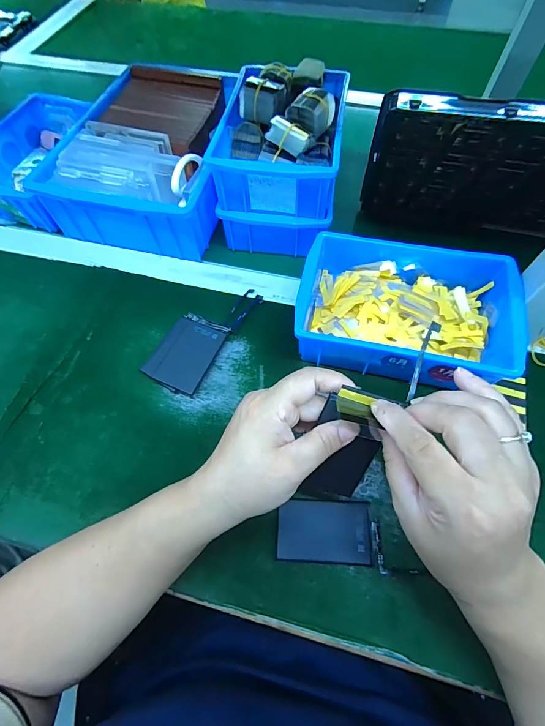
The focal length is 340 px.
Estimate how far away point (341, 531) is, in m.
0.285
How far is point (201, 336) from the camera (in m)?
0.373
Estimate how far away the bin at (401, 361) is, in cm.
36.2
